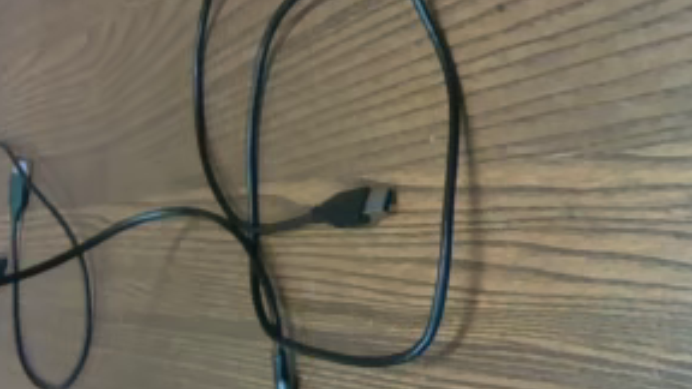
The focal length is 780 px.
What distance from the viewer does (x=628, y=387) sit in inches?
10.04

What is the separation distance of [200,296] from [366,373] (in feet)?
0.477

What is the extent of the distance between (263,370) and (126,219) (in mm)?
173

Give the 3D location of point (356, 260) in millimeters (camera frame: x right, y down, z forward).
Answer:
(6, 31, 369)

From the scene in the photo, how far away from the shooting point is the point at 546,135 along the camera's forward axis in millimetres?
292

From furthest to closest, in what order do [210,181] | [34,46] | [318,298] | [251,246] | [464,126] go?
[34,46]
[210,181]
[251,246]
[318,298]
[464,126]

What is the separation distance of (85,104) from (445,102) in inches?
13.54

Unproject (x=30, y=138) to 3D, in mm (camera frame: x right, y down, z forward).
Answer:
(-239, -40, 669)

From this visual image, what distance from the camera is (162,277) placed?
503 millimetres

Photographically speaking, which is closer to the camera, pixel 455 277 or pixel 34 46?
pixel 455 277

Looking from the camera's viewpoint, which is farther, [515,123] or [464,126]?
[464,126]

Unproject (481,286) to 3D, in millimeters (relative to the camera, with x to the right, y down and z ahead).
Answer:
(55, 37, 310)

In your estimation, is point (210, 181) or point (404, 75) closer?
point (404, 75)

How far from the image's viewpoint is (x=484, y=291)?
1.012ft

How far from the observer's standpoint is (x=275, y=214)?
41.9 centimetres

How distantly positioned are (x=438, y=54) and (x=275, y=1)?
0.127 meters

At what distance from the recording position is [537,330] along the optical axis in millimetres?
287

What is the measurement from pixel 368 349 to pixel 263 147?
0.132 m

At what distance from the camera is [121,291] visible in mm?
543

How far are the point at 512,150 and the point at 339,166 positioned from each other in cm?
10.4

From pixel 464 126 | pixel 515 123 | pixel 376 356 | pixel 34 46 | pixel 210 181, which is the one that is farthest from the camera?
pixel 34 46

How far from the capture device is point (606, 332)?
0.263m

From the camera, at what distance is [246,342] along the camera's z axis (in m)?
0.432
